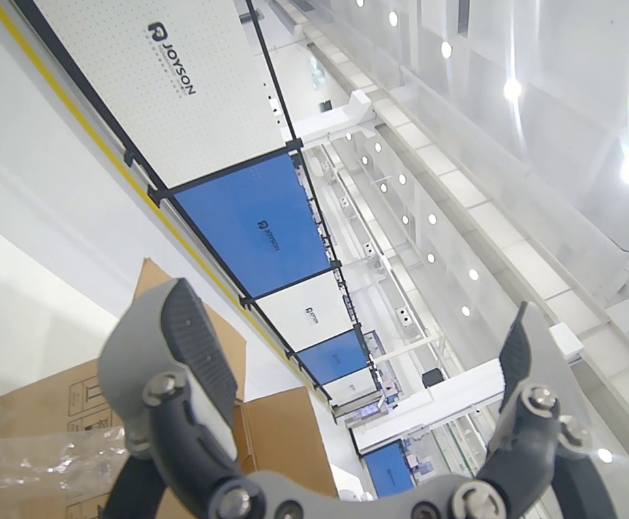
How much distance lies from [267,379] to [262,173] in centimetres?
213.4

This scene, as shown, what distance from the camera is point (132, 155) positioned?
2.40 metres

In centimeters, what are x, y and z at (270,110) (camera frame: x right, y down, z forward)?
(-29.9, -103.2, 239.0)

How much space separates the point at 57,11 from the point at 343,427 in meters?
6.62

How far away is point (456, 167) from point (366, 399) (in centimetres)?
540.4

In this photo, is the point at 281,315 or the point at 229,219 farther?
the point at 281,315

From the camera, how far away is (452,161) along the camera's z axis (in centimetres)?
725.3

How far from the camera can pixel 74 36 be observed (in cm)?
190.5

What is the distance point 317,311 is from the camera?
163.02 inches

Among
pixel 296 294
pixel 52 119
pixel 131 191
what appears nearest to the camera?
pixel 52 119

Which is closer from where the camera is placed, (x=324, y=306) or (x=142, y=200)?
(x=142, y=200)

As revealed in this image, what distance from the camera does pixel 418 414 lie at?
18.687 feet

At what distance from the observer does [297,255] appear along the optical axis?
11.223ft

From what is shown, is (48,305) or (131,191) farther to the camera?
(131,191)

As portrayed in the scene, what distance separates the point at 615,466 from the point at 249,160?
24.993 ft

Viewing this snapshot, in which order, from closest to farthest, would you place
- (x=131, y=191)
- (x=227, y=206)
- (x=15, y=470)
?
(x=15, y=470) → (x=131, y=191) → (x=227, y=206)

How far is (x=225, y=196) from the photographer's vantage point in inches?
108.83

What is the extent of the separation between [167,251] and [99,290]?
0.87 m

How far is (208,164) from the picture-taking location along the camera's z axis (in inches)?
100.84

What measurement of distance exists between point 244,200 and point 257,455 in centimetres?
246.9

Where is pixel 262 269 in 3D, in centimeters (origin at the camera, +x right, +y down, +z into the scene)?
(-52.7, 10.7, 342.7)

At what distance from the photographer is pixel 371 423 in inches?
234.06

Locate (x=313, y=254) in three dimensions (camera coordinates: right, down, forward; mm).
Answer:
(2, -49, 3481)
